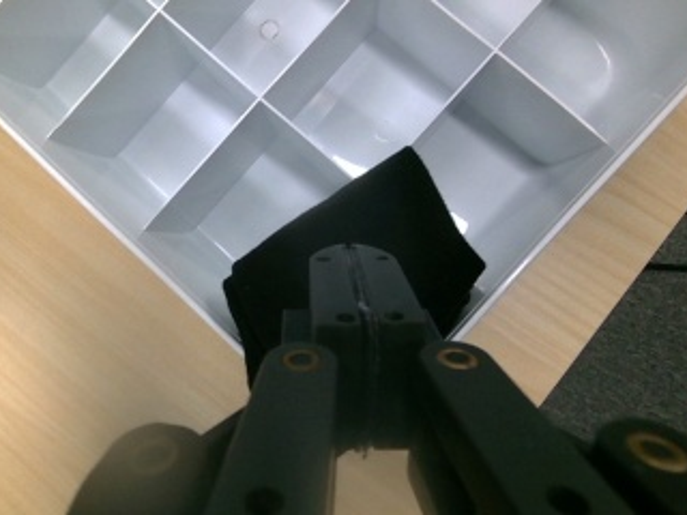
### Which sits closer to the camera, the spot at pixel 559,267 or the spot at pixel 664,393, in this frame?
spot at pixel 559,267

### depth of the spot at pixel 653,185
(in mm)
249

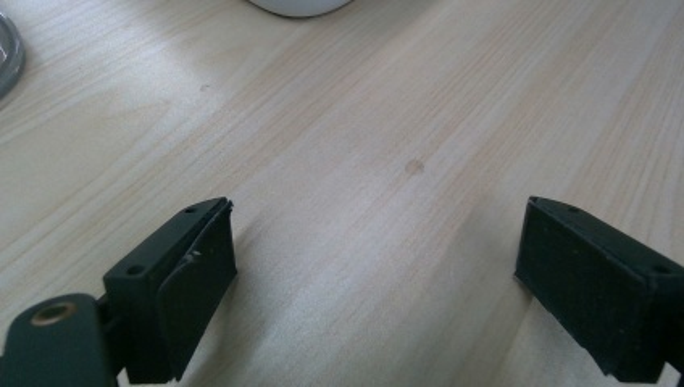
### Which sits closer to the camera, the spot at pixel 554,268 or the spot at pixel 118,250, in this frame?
spot at pixel 554,268

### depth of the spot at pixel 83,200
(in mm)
112

